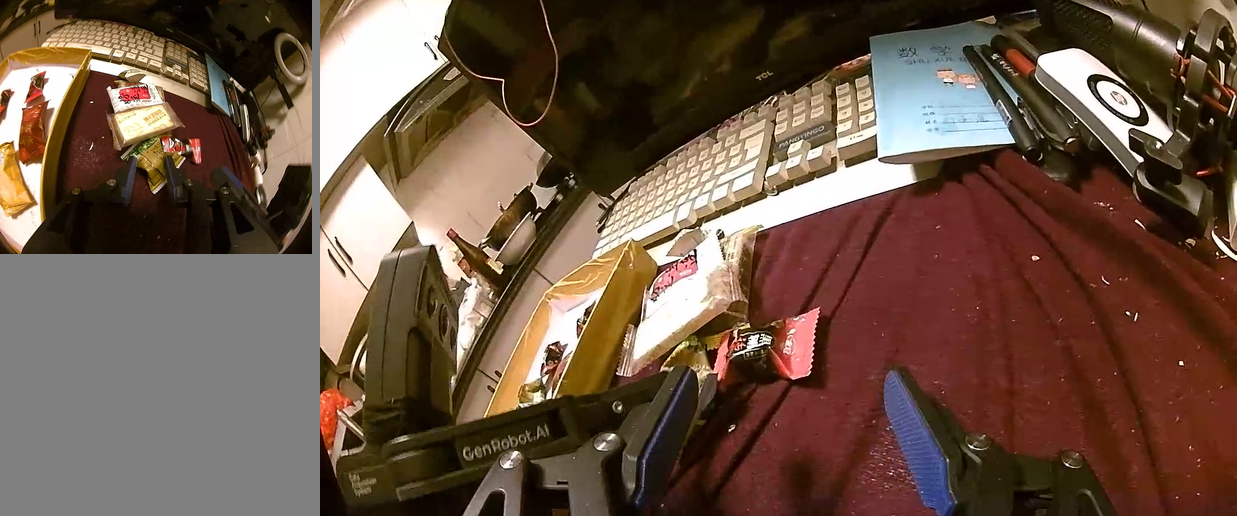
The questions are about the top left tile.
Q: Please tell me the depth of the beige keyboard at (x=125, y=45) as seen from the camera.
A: approximately 203 millimetres
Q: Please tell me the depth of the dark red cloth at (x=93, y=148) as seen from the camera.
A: approximately 131 millimetres
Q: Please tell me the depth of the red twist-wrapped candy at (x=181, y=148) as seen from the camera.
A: approximately 153 millimetres
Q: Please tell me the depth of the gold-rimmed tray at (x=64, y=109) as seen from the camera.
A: approximately 101 millimetres
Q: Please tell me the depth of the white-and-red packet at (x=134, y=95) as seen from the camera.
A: approximately 150 millimetres
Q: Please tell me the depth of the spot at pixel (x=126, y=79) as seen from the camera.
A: approximately 187 millimetres
